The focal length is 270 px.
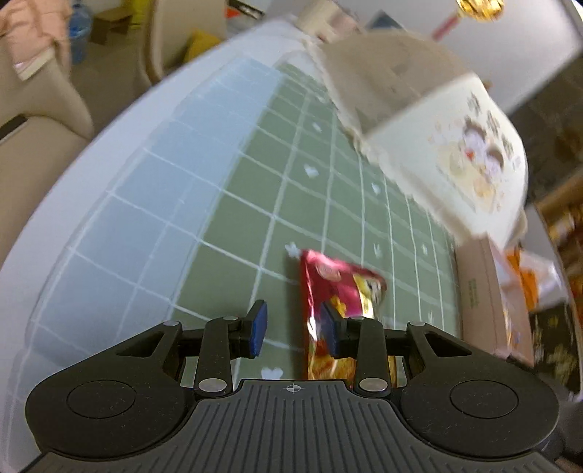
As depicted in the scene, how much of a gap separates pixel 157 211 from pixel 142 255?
3.5 centimetres

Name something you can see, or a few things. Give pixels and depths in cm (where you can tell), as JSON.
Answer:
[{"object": "orange tissue box", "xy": [528, 280]}, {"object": "red snack packet", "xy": [337, 291], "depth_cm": 20.0}, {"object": "black bag", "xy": [554, 342]}]

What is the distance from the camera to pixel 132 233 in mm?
154

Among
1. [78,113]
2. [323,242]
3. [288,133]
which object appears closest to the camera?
[323,242]

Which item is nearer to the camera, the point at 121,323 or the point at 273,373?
the point at 121,323

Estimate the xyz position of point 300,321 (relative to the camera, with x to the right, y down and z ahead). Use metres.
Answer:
(0.005, 0.058, 0.189)

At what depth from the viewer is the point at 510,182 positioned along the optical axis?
39.1cm

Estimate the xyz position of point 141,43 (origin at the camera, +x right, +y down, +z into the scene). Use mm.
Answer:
(-437, -570, 542)

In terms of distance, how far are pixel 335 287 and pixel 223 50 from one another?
37.1 cm

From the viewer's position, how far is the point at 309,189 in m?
0.263

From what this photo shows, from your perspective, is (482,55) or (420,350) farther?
(482,55)

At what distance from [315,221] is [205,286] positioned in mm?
121

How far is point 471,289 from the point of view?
0.335m

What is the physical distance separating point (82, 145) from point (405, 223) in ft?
2.273

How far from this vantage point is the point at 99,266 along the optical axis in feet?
0.432

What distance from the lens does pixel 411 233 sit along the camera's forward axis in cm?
34.2

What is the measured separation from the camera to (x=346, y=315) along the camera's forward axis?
192mm

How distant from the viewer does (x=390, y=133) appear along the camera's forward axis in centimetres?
37.5
